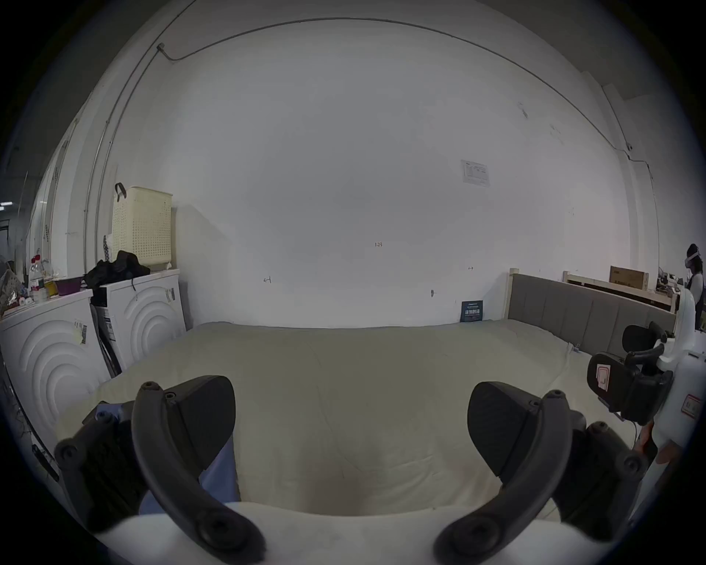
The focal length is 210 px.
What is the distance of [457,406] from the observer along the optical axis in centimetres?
48.3

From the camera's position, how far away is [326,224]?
1.134 meters

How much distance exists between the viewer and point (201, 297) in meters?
1.157

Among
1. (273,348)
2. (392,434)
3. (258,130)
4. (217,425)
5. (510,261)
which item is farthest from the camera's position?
(510,261)

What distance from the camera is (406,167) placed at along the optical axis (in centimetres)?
110.2

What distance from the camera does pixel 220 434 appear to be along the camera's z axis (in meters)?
0.065

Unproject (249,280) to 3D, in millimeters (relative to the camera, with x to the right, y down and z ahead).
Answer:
(-627, -20, 1160)

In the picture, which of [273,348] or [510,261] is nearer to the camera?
[273,348]

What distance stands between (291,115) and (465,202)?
1.241 metres

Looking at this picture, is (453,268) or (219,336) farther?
(453,268)

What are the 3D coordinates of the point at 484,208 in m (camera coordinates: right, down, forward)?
(0.872, -0.501, 1.161)

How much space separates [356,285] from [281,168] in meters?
0.835

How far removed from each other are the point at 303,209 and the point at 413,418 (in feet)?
3.620

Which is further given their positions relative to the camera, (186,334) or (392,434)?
(186,334)

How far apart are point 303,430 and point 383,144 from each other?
1.397 metres

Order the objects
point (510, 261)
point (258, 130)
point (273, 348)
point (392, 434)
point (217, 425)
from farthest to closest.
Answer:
1. point (510, 261)
2. point (258, 130)
3. point (273, 348)
4. point (392, 434)
5. point (217, 425)

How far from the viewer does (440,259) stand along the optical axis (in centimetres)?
119.9

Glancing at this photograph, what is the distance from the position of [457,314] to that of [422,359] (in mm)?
637

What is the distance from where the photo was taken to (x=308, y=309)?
1.200 m

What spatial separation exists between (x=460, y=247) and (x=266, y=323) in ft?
4.270

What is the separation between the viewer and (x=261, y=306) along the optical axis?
1185mm

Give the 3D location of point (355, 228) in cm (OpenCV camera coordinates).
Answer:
(1.1, -30.8, 114.6)

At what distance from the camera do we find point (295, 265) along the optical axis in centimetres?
116.2
